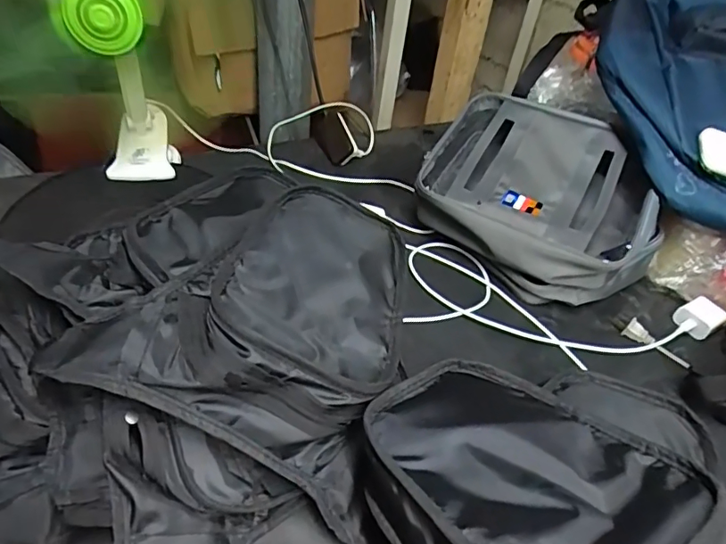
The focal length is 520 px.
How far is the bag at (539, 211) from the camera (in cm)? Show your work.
Edge pixels: (449, 125), (644, 274)
Physical size ≈ 33.3 cm
Size in the image = √((644 - 449)² + (274 - 125)²) = 245 px
Distance from the camera = focal length × physical size / size in the image = 520 × 33.3 / 245 = 70.7 cm
